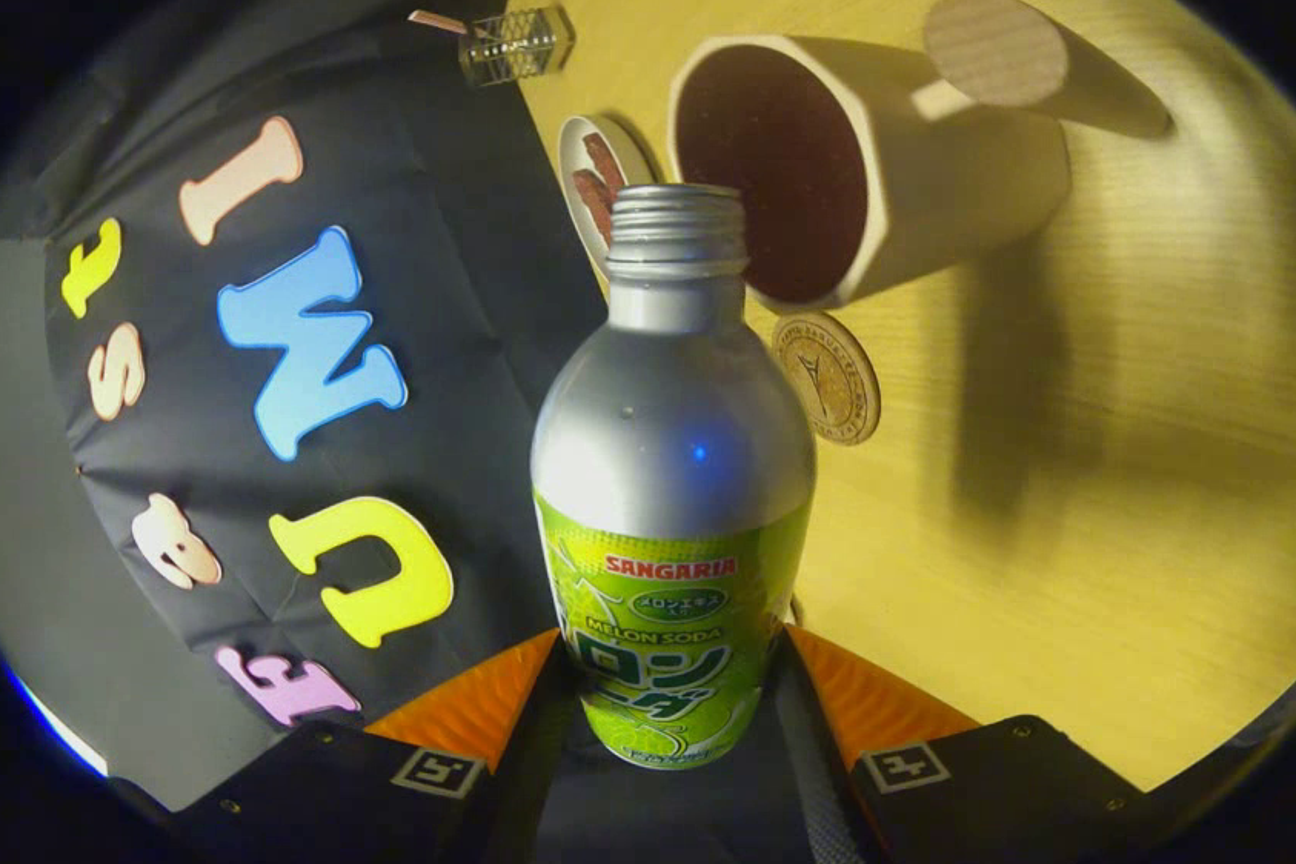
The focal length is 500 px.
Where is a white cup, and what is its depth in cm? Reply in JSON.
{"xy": [906, 172], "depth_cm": 7.3}
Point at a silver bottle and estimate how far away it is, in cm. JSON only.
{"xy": [672, 480], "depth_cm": 8.5}
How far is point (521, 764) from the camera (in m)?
0.079
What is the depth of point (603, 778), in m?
0.777
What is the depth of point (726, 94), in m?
0.108
